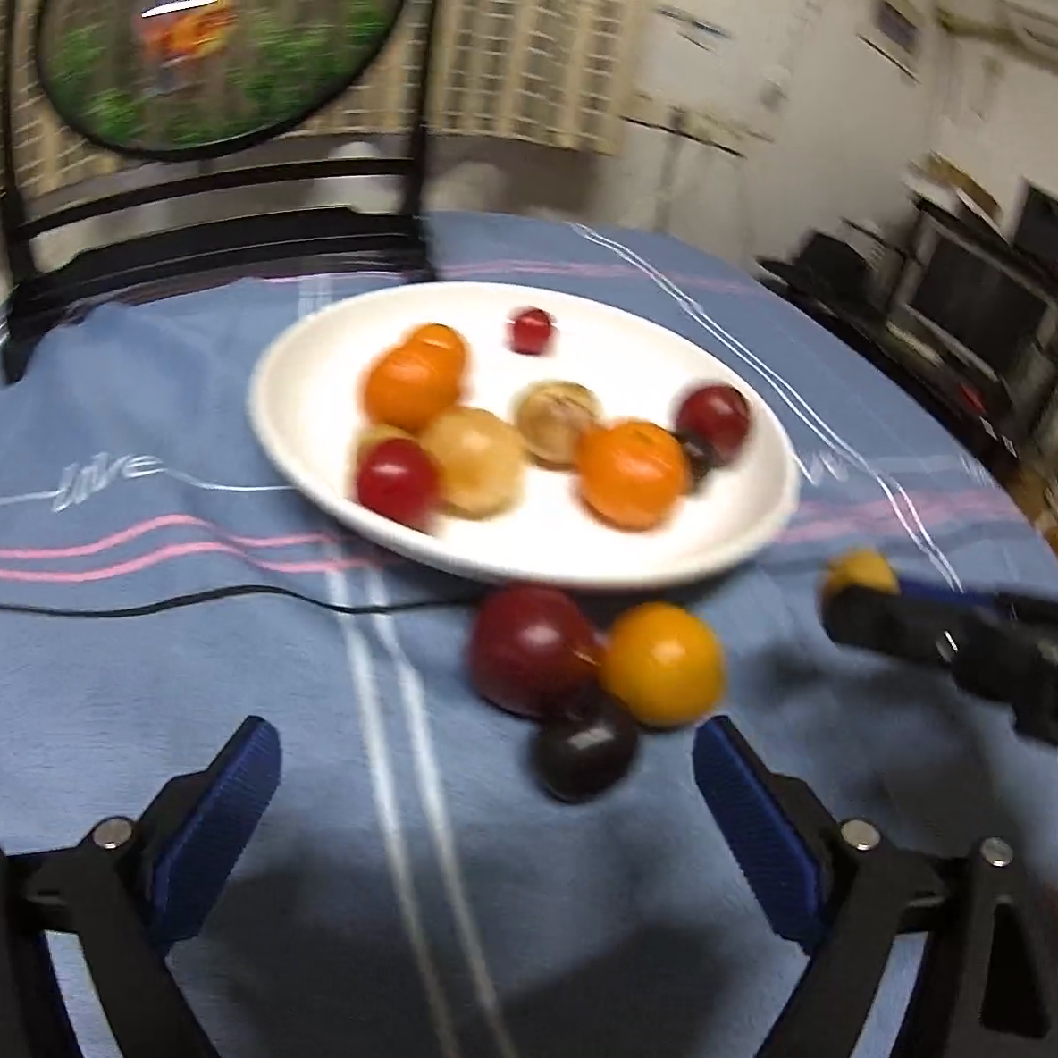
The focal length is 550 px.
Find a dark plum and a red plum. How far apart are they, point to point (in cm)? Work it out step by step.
Dark plum: at (586, 751), depth ≈ 13.4 cm
Red plum: at (531, 649), depth ≈ 14.6 cm
Gap across the image ≈ 2.9 cm
Depth gap = 14.6 - 13.4 = 1.2 cm
Distance = √(gap across the image² + depth gap²) = √(2.9² + 1.2²) = 3.1 cm
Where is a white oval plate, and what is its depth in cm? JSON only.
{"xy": [325, 358], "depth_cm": 25.9}
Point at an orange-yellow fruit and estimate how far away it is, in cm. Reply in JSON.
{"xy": [665, 662], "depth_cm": 14.7}
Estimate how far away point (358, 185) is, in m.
0.847
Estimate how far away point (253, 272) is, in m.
0.389
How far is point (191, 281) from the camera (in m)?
0.377
